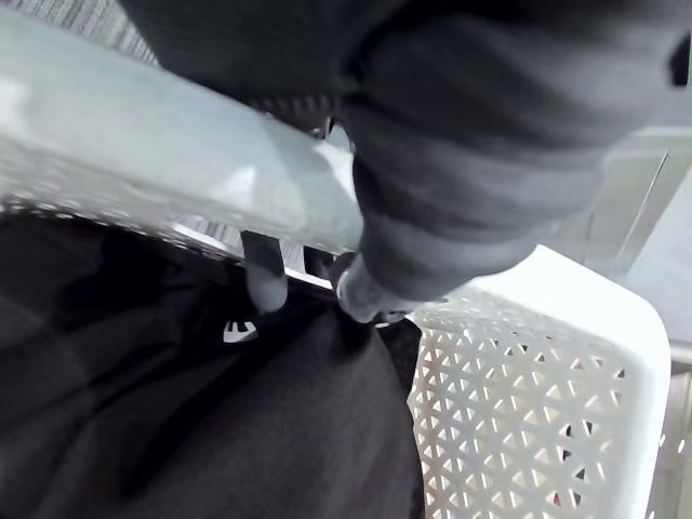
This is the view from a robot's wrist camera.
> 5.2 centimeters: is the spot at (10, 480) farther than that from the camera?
Yes
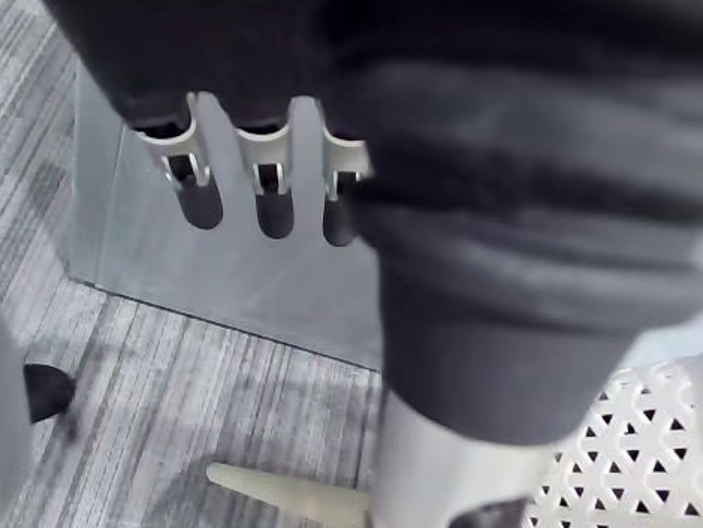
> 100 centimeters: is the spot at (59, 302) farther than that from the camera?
No
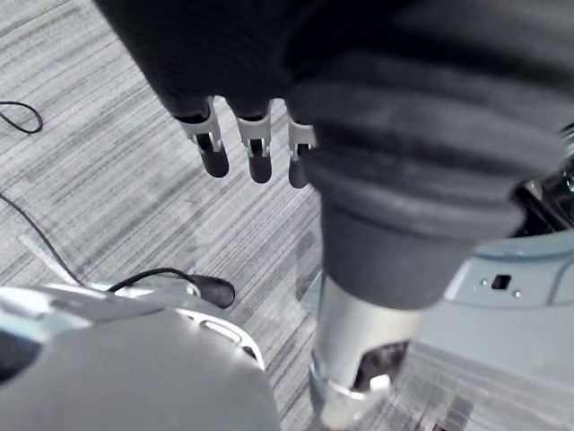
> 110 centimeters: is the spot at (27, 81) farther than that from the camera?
No
